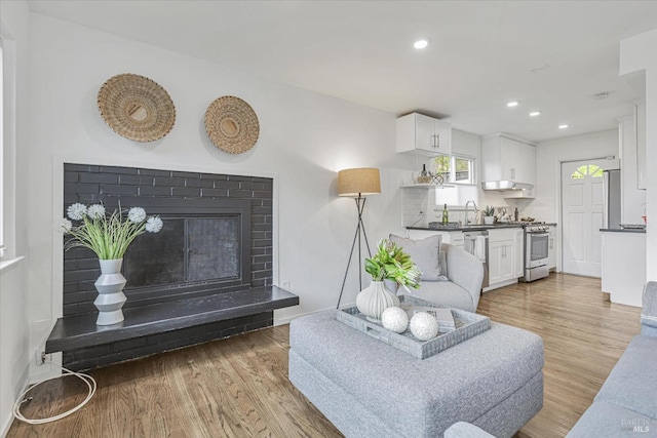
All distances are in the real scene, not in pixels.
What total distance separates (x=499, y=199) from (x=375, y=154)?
3281 millimetres

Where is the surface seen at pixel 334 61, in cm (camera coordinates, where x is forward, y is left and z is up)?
(288, -5, 139)

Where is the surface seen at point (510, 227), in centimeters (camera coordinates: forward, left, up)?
(490, -274, -12)

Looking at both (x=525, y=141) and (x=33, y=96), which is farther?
(x=525, y=141)

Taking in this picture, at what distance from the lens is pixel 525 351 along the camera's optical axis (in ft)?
4.96

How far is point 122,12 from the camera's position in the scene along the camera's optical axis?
7.25 feet

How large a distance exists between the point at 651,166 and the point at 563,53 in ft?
3.75

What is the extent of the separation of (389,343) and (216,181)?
2.08 metres

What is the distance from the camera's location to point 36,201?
2.17 meters

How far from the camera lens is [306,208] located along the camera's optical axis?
350 centimetres

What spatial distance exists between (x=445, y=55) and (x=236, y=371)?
9.91 feet

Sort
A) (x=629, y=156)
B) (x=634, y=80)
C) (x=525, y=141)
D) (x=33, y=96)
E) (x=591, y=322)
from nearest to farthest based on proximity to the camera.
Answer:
(x=33, y=96) < (x=634, y=80) < (x=591, y=322) < (x=629, y=156) < (x=525, y=141)

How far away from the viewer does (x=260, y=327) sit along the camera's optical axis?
3.16 meters

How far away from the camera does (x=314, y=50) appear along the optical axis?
2.71 m

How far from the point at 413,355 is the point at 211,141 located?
2.37 m

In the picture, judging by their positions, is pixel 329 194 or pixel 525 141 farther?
pixel 525 141

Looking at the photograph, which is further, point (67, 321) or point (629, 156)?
point (629, 156)

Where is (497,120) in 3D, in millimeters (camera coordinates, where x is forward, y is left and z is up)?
(4711, -2438, 1423)

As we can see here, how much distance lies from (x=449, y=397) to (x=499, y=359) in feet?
1.28

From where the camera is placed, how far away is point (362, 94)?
367cm

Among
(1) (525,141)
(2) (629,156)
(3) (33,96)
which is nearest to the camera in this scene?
(3) (33,96)

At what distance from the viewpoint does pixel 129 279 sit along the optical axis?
254 centimetres

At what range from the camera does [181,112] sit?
2750mm
